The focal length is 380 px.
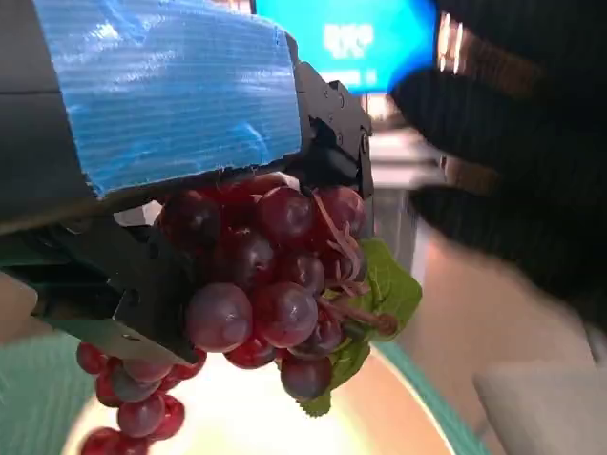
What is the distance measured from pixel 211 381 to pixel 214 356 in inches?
0.86

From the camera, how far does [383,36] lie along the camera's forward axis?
1.042m

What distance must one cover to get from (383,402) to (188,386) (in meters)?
0.157

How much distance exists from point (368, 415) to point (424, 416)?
5.0 cm

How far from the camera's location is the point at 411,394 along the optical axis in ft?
0.883

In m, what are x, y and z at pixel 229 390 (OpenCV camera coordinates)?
(-0.064, 0.141, 0.321)

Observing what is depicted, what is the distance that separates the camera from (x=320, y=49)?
1.070 m

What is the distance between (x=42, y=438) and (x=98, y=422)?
10.7cm

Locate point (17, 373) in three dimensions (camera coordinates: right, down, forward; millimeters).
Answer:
(-276, 141, 356)

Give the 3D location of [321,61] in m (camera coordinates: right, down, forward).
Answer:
(0.051, -0.481, 1.084)

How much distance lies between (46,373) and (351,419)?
0.293 meters

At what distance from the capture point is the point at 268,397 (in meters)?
0.328

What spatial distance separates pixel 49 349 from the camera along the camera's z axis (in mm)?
383

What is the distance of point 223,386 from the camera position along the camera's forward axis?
1.047ft

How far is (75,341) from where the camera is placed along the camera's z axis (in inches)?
15.49

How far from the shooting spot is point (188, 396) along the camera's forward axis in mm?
304

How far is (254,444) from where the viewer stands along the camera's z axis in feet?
0.956

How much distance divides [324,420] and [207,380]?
0.103 m
